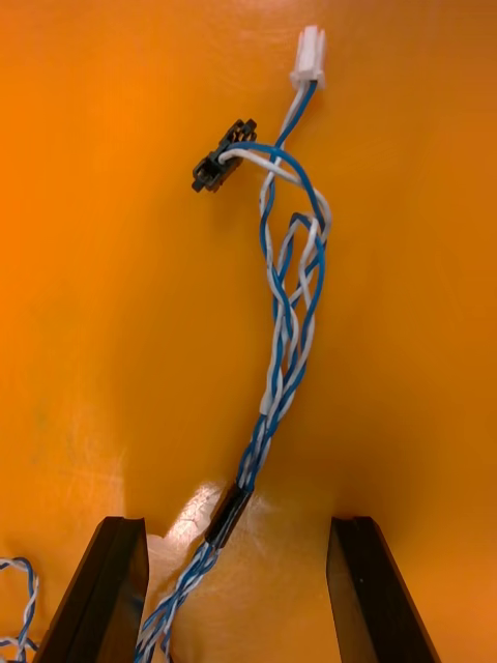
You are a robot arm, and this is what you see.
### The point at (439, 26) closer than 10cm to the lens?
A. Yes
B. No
A

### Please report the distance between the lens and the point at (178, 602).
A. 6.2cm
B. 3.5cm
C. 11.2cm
C

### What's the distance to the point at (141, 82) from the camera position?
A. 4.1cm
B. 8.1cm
B

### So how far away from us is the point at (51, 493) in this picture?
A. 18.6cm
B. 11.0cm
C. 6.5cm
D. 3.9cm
B

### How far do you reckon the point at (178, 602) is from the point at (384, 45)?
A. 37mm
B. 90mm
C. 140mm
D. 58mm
C

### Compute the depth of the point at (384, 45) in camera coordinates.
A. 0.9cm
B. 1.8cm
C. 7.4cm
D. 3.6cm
C

